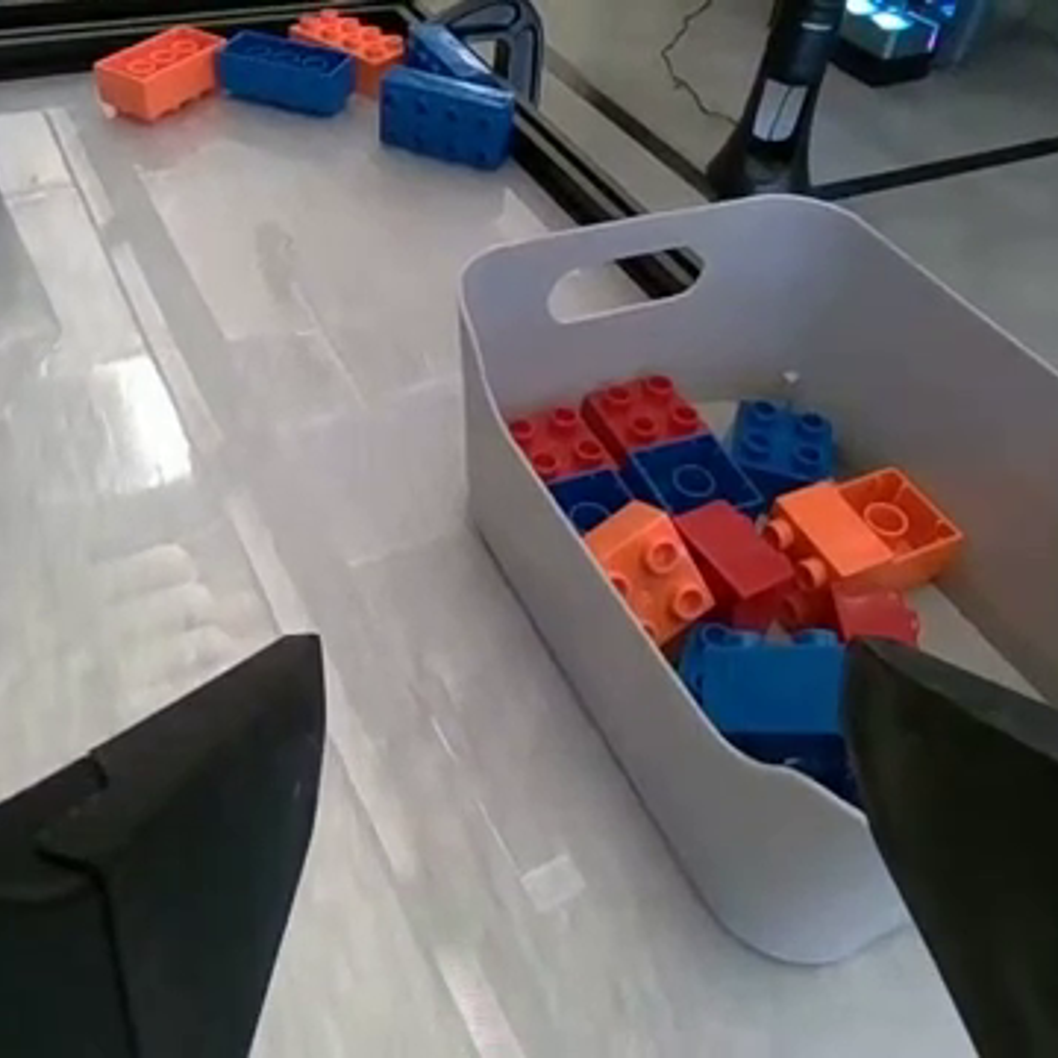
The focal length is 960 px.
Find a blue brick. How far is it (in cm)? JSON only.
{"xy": [442, 116], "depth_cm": 45.4}
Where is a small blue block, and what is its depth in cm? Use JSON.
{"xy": [292, 74], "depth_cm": 47.9}
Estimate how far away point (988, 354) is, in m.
0.264
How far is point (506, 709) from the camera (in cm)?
26.4
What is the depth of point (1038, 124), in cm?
259.7
